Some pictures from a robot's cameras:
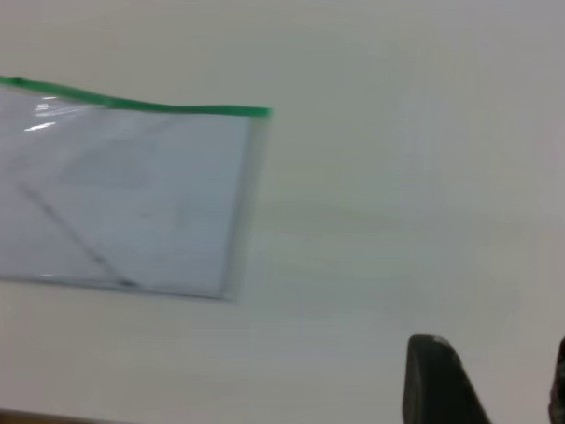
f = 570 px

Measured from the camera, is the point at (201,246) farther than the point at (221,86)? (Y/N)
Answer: N
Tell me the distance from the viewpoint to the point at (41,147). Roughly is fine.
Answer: Roughly 621 millimetres.
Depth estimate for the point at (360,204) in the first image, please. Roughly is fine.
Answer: It's roughly 562 millimetres from the lens.
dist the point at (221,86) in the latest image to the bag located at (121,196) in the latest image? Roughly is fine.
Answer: About 177 millimetres, straight-line.
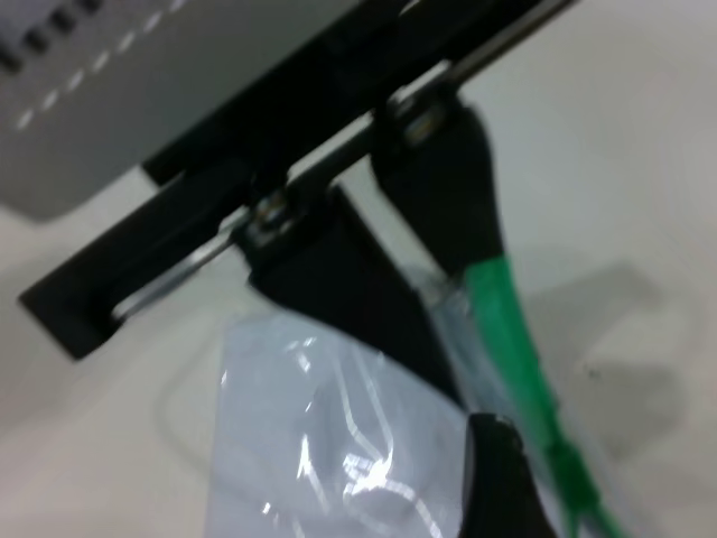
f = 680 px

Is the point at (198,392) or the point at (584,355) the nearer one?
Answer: It's the point at (584,355).
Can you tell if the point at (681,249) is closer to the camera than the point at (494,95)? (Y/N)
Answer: Y
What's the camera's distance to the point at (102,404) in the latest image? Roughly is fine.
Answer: Maybe 341 millimetres.
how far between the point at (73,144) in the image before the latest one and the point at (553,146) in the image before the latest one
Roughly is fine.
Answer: Roughly 504 millimetres.
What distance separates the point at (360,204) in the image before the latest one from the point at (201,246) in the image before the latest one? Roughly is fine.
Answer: About 161 millimetres.
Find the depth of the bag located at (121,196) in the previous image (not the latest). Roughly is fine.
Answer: Looks like 581 millimetres.
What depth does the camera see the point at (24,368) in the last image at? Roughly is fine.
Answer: Looks like 371 millimetres.
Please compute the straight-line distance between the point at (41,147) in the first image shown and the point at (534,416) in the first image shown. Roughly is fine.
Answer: approx 543 millimetres
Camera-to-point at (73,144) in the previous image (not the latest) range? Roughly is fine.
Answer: 621 millimetres from the camera.
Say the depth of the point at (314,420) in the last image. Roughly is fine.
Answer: 296 millimetres.
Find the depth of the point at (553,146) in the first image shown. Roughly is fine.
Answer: I'd estimate 587 millimetres.
